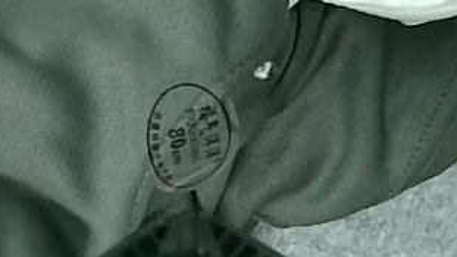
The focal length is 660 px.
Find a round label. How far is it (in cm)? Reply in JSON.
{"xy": [188, 124], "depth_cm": 16.2}
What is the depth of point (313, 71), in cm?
19.6
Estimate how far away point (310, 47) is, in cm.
18.9
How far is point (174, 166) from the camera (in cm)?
16.7
